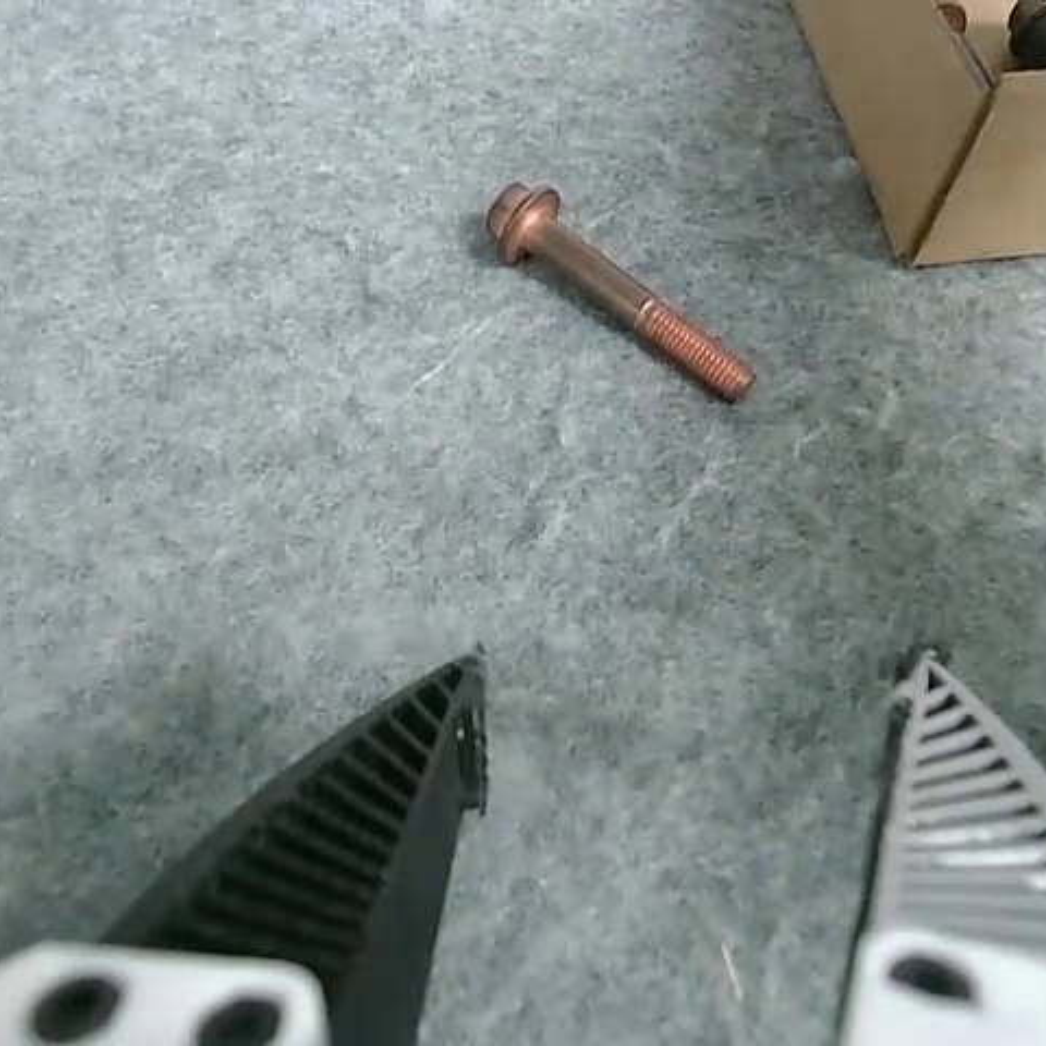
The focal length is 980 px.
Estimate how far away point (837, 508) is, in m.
0.212
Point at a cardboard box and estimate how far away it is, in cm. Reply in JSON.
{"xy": [1005, 153], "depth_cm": 21.7}
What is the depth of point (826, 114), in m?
0.277
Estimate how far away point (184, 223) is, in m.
0.253
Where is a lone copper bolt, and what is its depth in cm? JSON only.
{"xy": [613, 290], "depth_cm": 23.3}
